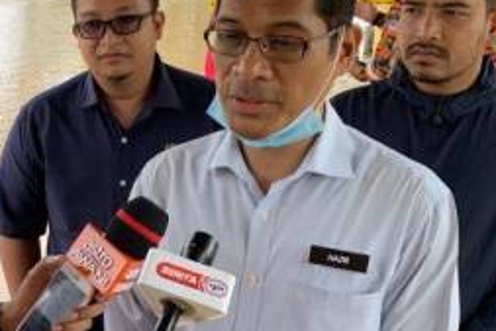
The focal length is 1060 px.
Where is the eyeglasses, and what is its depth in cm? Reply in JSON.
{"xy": [263, 44], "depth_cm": 110.2}
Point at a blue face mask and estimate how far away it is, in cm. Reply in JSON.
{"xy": [277, 138], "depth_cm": 111.5}
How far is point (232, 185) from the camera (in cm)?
114.0
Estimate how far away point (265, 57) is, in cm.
110.3
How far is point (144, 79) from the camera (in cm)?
162.2
